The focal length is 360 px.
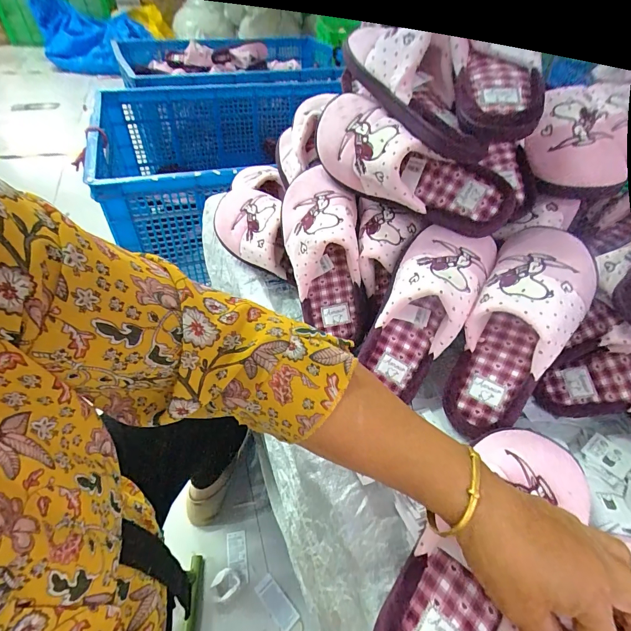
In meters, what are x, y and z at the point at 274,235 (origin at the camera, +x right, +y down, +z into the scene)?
(-0.057, -0.110, 0.495)

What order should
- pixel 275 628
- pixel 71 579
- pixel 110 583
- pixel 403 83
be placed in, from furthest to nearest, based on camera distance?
1. pixel 275 628
2. pixel 403 83
3. pixel 110 583
4. pixel 71 579

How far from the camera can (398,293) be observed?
386mm

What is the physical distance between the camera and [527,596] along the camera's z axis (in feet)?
0.706

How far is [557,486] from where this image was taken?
307 millimetres

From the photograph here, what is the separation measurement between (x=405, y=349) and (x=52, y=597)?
1.117 ft

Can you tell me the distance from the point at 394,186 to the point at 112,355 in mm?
309

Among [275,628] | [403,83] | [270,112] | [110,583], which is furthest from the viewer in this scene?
[270,112]

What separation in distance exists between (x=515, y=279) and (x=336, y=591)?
0.353 meters

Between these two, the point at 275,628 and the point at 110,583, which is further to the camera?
the point at 275,628

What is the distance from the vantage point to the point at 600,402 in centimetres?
40.4

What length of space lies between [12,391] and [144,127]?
135.3 centimetres

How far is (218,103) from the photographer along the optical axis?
46.45 inches

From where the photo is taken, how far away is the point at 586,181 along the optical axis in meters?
0.400

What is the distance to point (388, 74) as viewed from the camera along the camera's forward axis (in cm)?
40.1

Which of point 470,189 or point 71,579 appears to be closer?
point 71,579

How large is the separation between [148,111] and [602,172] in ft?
4.117

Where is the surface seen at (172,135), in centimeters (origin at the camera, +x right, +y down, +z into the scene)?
(-49.5, -62.4, 124.9)

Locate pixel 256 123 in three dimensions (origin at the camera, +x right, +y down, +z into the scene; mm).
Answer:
(-228, -738, 1389)

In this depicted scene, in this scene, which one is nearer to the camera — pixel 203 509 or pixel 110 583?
pixel 110 583

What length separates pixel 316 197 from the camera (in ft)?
1.474

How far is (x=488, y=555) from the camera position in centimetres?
22.1

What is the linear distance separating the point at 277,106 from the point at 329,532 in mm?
1438
